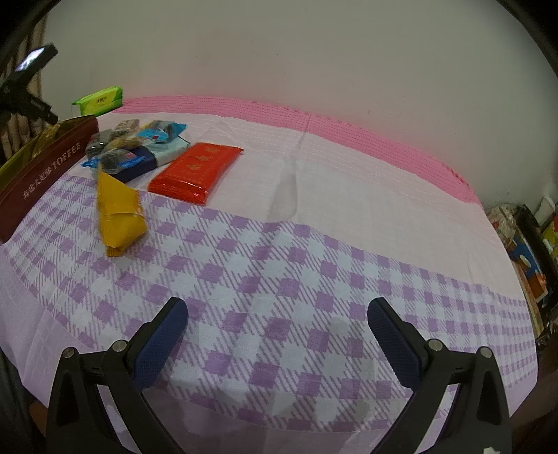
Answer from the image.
The point at (398, 92) is at a depth of 36.0 cm.
Comparing how far the point at (305, 271) and the point at (393, 324) are from the camera, the farther is the point at (305, 271).
The point at (196, 166) sits 19.2 cm from the camera.
Given the point at (156, 307) and the point at (391, 174), the farther one from the lens is the point at (391, 174).
The estimated depth of the point at (430, 329) from the camera is 12.9 cm.
In the real scene, the point at (156, 307) and the point at (391, 174) are separated by 35.5 cm, point to point.
Going straight from the point at (398, 92) to the point at (430, 329) covers 50.0 cm.
